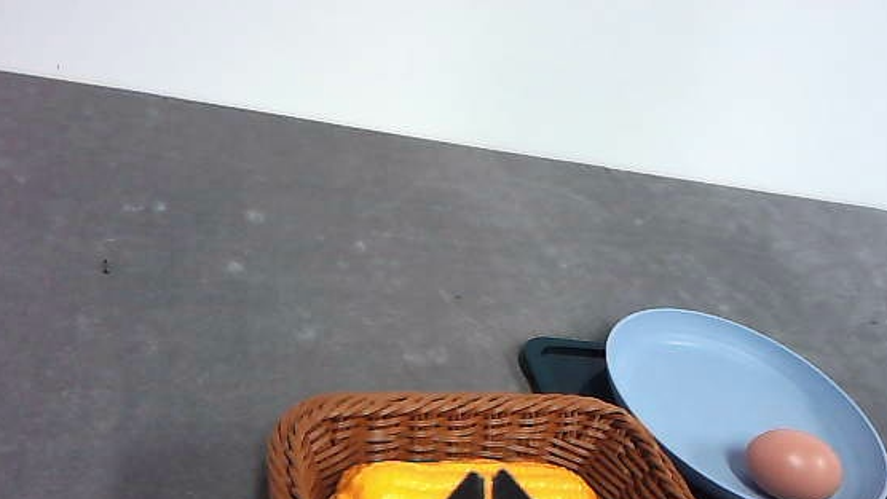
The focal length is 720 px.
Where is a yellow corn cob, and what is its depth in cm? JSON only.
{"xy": [383, 498], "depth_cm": 30.3}
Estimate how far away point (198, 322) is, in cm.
44.8
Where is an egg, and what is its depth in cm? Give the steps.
Position in the image: (790, 463)
Endpoints: (749, 466), (841, 466)
Apparent size = 841 - 749 = 92 px
Physical size ≈ 5.4 cm
Distance = focal length × physical size / apparent size = 720 × 5.4 / 92 = 42.3 cm
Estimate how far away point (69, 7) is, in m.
0.615
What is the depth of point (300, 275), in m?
0.521
